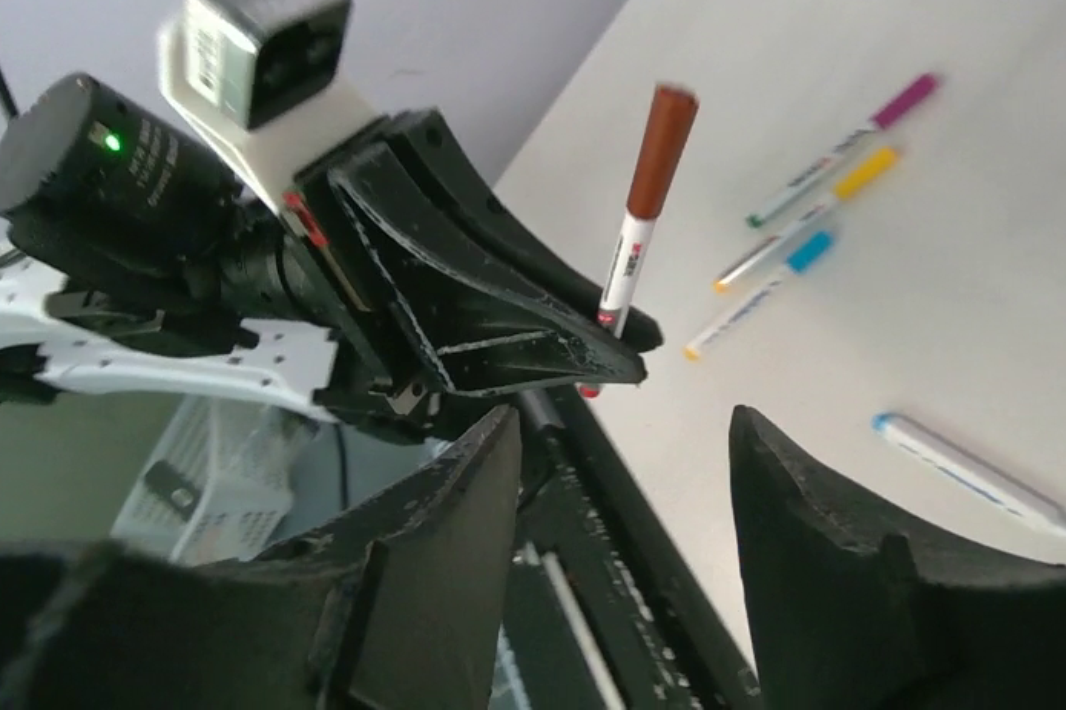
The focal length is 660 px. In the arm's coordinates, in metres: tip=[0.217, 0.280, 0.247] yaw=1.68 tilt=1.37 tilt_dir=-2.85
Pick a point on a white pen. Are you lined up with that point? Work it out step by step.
White pen: pixel (977, 476)
Where the gripper would land if lowered straight down: (968, 526)
Offset right in the image ≈ 0.009 m
Offset up in the image ≈ 0.022 m
Image right, in the arm's axes = (cos(yaw), sin(yaw)) = (cos(1.68), sin(1.68)) = (-0.109, 0.994)
Image up, in the arm's axes = (-sin(yaw), cos(yaw)) = (-0.994, -0.109)
Move = offset right * image right + offset up * image up = 0.009 * (-0.109, 0.994) + 0.022 * (-0.994, -0.109) = (-0.023, 0.007) m
Goal = tip + move = (0.217, 0.280) + (-0.023, 0.007) = (0.194, 0.287) m
Distance to move = sqrt((-0.023)^2 + 0.007^2) = 0.024 m
Lined up (within 0.02 m)? 0.024 >= 0.02, so no
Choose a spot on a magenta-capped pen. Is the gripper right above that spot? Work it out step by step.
Magenta-capped pen: pixel (922, 88)
Where the gripper would land if lowered straight down: (968, 526)
Offset right in the image ≈ 0.024 m (measured in the arm's xy plane; from this camera angle, the point appears left of the landing spot)
Offset up in the image ≈ 0.256 m
Image right, in the arm's axes = (cos(yaw), sin(yaw)) = (cos(1.68), sin(1.68)) = (-0.109, 0.994)
Image up, in the arm's axes = (-sin(yaw), cos(yaw)) = (-0.994, -0.109)
Move = offset right * image right + offset up * image up = 0.024 * (-0.109, 0.994) + 0.256 * (-0.994, -0.109) = (-0.257, -0.004) m
Goal = tip + move = (0.217, 0.280) + (-0.257, -0.004) = (-0.040, 0.276) m
Distance to move = sqrt((-0.257)^2 + (-0.004)^2) = 0.257 m
Lined up (within 0.02 m)? 0.257 >= 0.02, so no
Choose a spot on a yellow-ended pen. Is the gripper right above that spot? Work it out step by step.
Yellow-ended pen: pixel (882, 158)
Where the gripper would land if lowered straight down: (968, 526)
Offset right in the image ≈ -0.006 m
Offset up in the image ≈ 0.219 m
Image right, in the arm's axes = (cos(yaw), sin(yaw)) = (cos(1.68), sin(1.68)) = (-0.109, 0.994)
Image up, in the arm's axes = (-sin(yaw), cos(yaw)) = (-0.994, -0.109)
Move = offset right * image right + offset up * image up = -0.006 * (-0.109, 0.994) + 0.219 * (-0.994, -0.109) = (-0.217, -0.030) m
Goal = tip + move = (0.217, 0.280) + (-0.217, -0.030) = (0.000, 0.250) m
Distance to move = sqrt((-0.217)^2 + (-0.030)^2) = 0.219 m
Lined up (within 0.02 m)? 0.219 >= 0.02, so no
